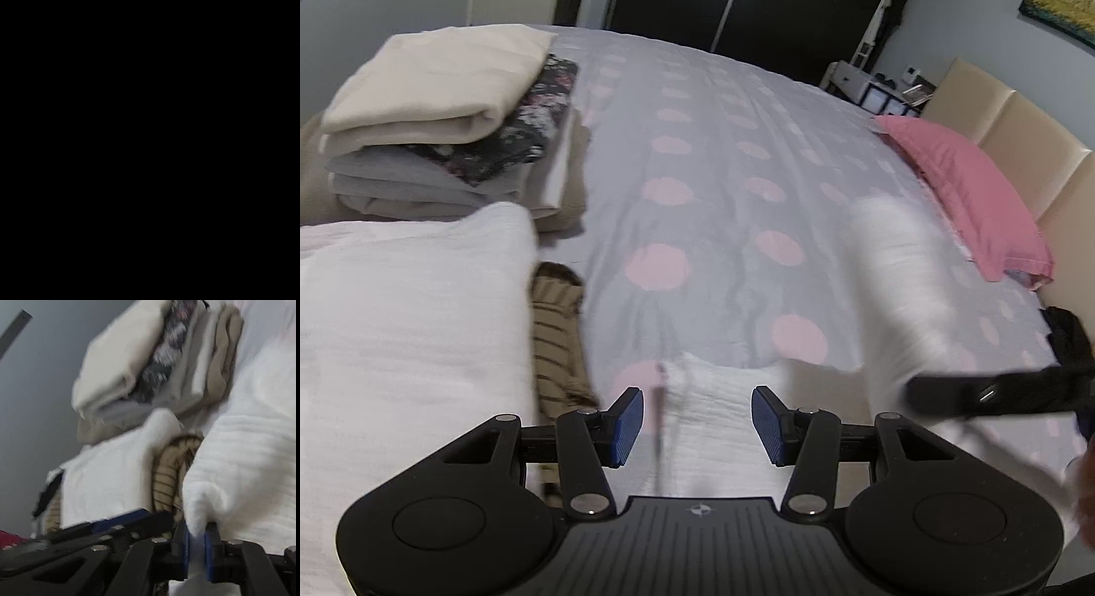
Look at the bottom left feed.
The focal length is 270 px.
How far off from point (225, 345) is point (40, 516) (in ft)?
1.775

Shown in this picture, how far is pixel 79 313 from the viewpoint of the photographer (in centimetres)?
154.0

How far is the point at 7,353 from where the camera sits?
1346 mm

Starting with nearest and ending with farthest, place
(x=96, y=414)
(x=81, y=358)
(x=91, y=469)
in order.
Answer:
1. (x=91, y=469)
2. (x=96, y=414)
3. (x=81, y=358)

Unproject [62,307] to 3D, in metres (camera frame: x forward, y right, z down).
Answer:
(1.481, -0.548, -0.845)

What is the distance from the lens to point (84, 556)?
85mm

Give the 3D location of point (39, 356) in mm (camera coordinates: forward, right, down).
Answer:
(1447, -638, -518)

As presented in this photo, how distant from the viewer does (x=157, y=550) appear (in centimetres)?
9.6

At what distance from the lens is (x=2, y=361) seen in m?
1.336

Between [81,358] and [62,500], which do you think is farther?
[81,358]

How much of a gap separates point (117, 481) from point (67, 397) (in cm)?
131.7

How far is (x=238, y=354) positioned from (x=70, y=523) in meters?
0.425

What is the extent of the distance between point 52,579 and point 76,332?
170.0cm

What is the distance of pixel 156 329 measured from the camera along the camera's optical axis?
460 millimetres

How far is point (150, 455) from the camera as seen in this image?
350mm

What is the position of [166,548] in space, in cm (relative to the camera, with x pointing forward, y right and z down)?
(9.8, 0.6, 3.7)

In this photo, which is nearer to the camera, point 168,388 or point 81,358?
point 168,388

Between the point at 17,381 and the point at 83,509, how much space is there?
4.154 ft

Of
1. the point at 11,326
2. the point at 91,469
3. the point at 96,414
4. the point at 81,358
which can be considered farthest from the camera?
the point at 81,358

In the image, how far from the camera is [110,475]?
0.382 m

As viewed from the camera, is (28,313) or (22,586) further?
(28,313)

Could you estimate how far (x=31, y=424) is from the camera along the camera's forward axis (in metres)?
1.459

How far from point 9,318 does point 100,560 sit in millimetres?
1669
